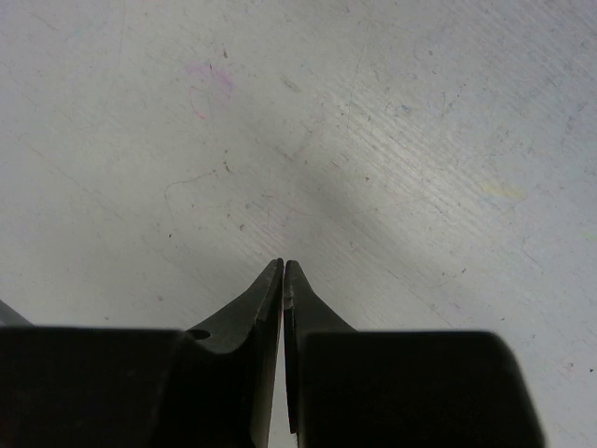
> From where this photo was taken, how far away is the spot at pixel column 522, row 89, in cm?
The camera is 17.5 centimeters from the spot at pixel column 522, row 89.
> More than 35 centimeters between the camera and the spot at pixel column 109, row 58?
nope
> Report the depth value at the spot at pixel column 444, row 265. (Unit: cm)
The spot at pixel column 444, row 265 sits about 19.3 centimeters away.
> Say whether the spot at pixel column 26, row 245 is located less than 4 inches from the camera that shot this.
nope
